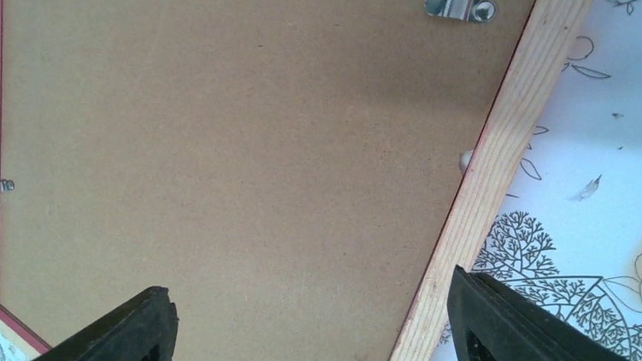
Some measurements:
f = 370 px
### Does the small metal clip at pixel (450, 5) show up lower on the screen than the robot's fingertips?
No.

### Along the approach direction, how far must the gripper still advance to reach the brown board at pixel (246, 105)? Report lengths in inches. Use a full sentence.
Ignoring sideways offset, the brown board is ahead of the fingertips along the approach axis by 4.0 in.

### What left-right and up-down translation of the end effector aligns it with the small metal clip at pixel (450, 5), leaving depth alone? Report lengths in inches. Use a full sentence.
The in-plane displacement between the gripper axis and the small metal clip at pixel (450, 5) amounts to 2.0 in to the right and 2.8 in up.

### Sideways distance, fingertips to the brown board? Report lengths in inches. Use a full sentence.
With respect to the gripper tips, the lateral displacement of the brown board is 1.2 in to the left.

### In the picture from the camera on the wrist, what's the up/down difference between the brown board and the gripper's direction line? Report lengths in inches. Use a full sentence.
In the gripper frame, the brown board's up/down displacement from the approach line is 1.0 in up.

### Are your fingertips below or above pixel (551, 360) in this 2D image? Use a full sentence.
The fingertips appear above pixel (551, 360) in the 2D image.

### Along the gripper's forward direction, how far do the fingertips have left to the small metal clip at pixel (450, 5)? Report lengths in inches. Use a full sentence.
To be level with the small metal clip at pixel (450, 5), the gripper must still advance 3.1 in.

